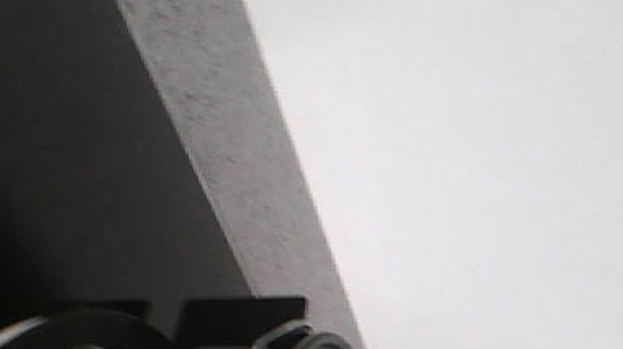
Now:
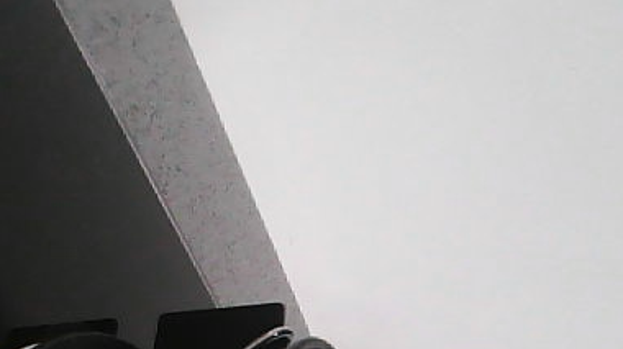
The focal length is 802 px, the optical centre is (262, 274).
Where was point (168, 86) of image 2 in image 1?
[228, 77]
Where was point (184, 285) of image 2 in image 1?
[223, 275]
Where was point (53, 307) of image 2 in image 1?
[78, 283]
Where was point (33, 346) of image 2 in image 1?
[46, 320]
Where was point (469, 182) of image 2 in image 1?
[532, 198]
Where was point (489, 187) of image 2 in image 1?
[553, 205]
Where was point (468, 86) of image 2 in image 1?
[535, 98]
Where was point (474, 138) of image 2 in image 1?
[540, 153]
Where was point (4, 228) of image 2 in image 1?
[34, 202]
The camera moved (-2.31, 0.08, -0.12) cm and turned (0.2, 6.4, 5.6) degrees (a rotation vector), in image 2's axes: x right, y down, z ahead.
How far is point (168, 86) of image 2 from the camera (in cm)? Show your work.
Same point in image 1: (228, 77)
Lens distortion: small
With the camera's turn undone = (228, 77) rotated by (-0.2, -6.4, -5.6) degrees = (118, 86)
Shift in x = 118 − 168 = -50 px
Pixels from centre = 118 − 262 = -144 px
Depth = (focal length × move right − pixels from centre × move ahead) / shift = (802 × (-2.31) − (-144) × (-0.12)) / (-50) = (-1852.62 − 17.28) / (-50) = -1869.9 / (-50) = 37.4 cm
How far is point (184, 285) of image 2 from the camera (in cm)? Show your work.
Same point in image 1: (223, 275)
Lens distortion: small
With the camera's turn undone = (223, 275) rotated by (-0.2, -6.4, -5.6) degrees = (133, 286)
Shift in x = 133 − 184 = -51 px
Pixels from centre = 133 − 262 = -129 px
Depth = (focal length × move right − pixels from centre × move ahead) / shift = (802 × (-2.31) − (-129) × (-0.12)) / (-51) = (-1852.62 − 15.48) / (-51) = -1868.1 / (-51) = 36.6 cm
